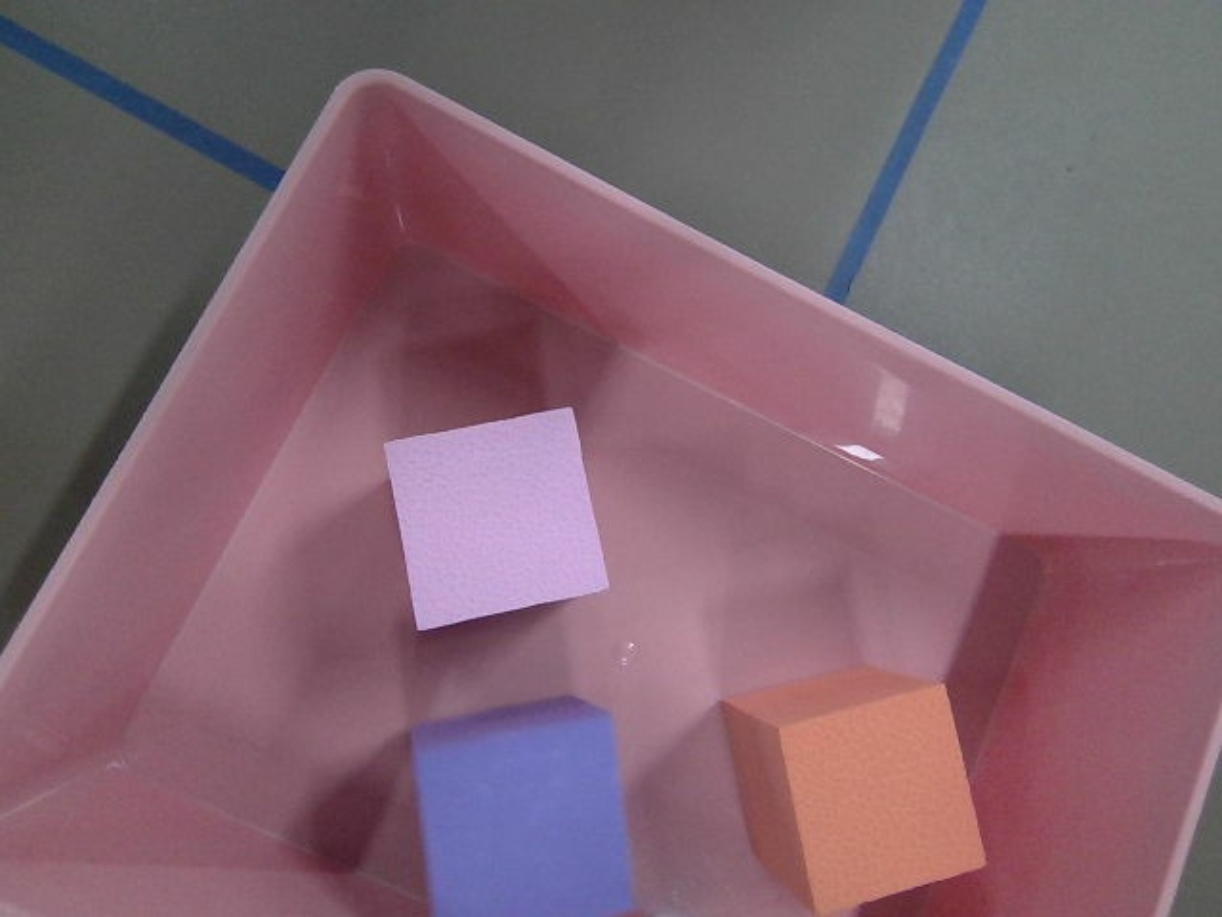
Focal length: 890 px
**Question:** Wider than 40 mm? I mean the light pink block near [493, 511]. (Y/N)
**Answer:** Y

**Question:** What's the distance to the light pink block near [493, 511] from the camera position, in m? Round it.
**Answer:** In this image, the depth of the light pink block near [493, 511] is roughly 0.28 m.

